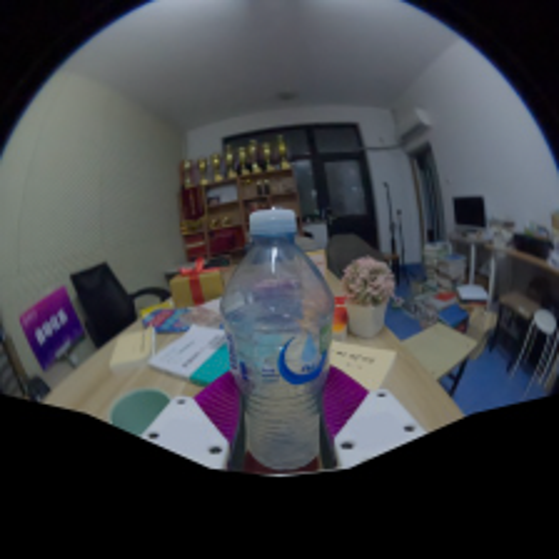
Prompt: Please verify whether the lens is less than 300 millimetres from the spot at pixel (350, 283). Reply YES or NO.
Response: NO.

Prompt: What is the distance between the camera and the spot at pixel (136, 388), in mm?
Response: Roughly 320 millimetres from the viewpoint.

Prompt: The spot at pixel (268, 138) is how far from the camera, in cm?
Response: Estimated at 302.1 centimetres.

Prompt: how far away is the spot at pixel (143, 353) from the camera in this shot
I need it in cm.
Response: The depth is 42.4 centimetres.

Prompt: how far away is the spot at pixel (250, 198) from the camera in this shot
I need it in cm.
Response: It's roughly 306.3 centimetres from the lens.

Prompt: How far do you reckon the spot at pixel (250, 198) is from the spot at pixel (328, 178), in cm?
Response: Close to 126.1 centimetres.

